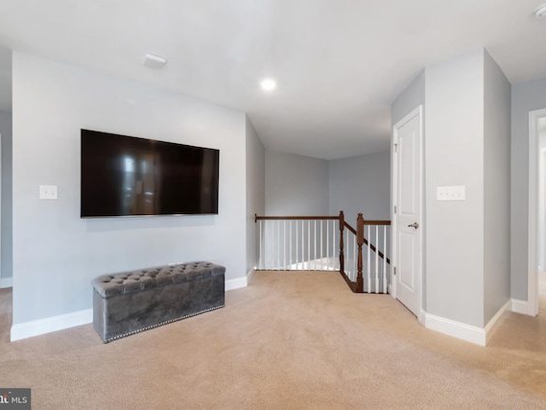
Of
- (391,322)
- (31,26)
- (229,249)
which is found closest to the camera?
(31,26)

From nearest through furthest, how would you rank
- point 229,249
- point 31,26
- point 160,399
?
point 160,399, point 31,26, point 229,249

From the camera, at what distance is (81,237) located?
8.06 feet

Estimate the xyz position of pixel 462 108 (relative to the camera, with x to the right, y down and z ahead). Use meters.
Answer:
(1.59, -0.81, 2.23)

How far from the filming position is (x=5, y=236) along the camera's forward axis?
3594 mm

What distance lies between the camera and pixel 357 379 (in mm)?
1671

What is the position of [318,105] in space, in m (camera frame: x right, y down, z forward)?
(0.58, -1.28, 3.39)

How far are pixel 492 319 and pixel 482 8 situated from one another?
244 centimetres

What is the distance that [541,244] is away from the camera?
14.2 feet

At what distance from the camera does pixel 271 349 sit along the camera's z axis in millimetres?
2018

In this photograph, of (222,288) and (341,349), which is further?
(222,288)

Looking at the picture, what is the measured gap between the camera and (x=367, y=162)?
22.2 ft

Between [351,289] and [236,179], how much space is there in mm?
2145

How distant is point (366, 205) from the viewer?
22.4ft

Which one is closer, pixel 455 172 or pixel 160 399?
pixel 160 399

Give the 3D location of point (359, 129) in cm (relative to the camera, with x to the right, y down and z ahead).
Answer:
(148, -130, 453)

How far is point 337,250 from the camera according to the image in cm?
710

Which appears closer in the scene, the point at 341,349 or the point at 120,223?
the point at 341,349

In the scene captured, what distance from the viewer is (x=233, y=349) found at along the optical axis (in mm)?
2016

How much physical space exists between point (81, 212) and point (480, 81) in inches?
142

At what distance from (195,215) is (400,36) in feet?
8.70

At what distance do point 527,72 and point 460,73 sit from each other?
3.06 ft

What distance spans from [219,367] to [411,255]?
83.5 inches
